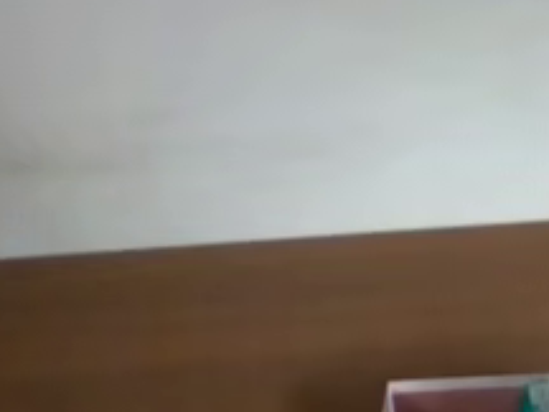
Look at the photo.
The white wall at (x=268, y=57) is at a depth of 29.2 in.
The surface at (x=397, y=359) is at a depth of 30.3 in.
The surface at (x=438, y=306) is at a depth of 32.0 in.
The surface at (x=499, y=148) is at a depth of 32.6 in.
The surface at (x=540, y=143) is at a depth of 32.6 in.
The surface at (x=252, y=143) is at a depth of 31.7 in.
